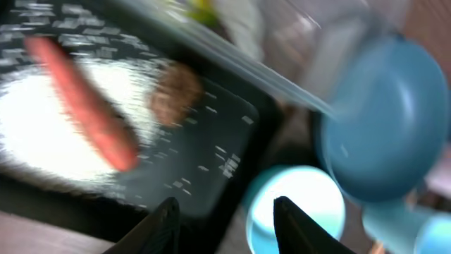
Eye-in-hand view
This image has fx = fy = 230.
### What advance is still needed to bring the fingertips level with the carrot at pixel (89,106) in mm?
122 mm

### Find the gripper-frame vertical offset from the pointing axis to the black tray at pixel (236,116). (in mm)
32 mm down

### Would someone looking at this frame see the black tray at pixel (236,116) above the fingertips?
yes

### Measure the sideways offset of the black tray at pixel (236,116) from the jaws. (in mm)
11 mm right

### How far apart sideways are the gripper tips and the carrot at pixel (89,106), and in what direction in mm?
124 mm left

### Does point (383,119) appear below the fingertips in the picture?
no

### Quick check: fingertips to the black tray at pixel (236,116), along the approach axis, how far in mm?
172 mm

